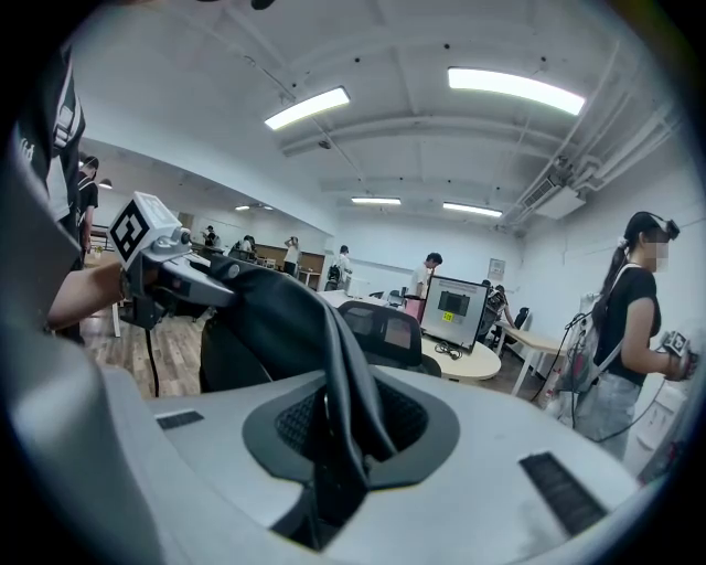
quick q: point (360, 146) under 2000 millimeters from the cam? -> no
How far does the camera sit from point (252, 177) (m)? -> About 2.850 meters.
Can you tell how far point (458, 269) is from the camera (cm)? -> 418.2 centimeters or so.
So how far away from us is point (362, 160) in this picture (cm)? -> 332.1 centimeters, roughly.
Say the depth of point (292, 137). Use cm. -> Around 280.2 centimeters.
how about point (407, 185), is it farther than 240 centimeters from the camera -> yes
